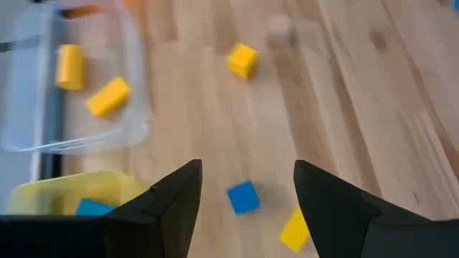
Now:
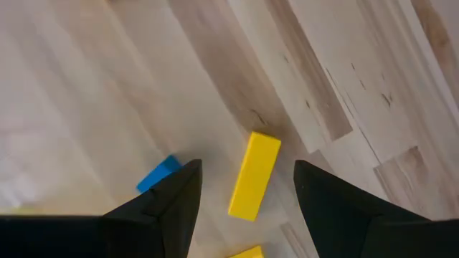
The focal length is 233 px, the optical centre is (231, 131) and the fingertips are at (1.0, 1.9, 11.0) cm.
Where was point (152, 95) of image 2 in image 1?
[252, 141]
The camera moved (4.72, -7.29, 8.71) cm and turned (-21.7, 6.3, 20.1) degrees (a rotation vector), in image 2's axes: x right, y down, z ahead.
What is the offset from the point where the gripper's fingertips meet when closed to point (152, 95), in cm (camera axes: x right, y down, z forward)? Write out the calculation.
In image 1: (252, 141)
Lens distortion: small
With the camera's turn undone = (252, 141) rotated by (21.7, -6.3, -20.1) degrees = (213, 48)
Disparity in x = 213 - 152 = 61 px
Pixels from centre = 213 - 231 = -18 px
Depth = (focal length · move right - pixels from centre · move ahead) / disparity = (233 · 4.72 - (-18) · 8.71) / 61 = (1099.76 - (-156.78)) / 61 = 1256.54 / 61 = 20.6 cm
Right of the camera = (x - centre x) · depth / focal length = (152 - 231) · 20.6 / 233 = -7.0 cm
Down from the camera = (y - centre y) · depth / focal length = (95 - 131) · 20.6 / 233 = -3.2 cm
From the fingertips = (right, down, depth) - fingertips = (-7.0, -3.2, 20.6) - (1.0, 1.9, 11.0) = (-8.0, -5.1, 9.6) cm
Between the fingers? no
